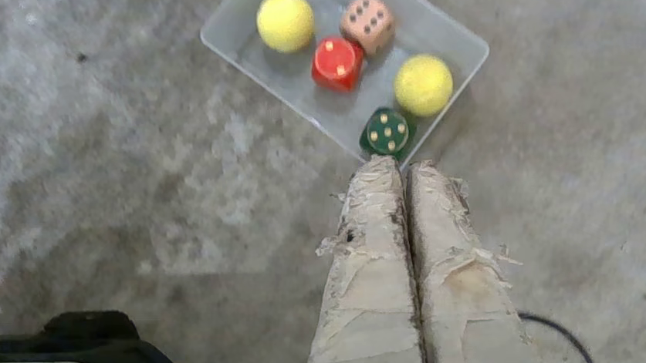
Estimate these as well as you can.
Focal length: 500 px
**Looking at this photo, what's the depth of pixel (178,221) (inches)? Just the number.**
24.0

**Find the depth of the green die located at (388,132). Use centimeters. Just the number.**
53.5

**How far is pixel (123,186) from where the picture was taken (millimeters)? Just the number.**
625

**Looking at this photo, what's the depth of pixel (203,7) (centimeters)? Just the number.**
63.7

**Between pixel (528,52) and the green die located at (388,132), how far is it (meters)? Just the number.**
0.204

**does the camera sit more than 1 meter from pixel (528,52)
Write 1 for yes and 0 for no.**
0

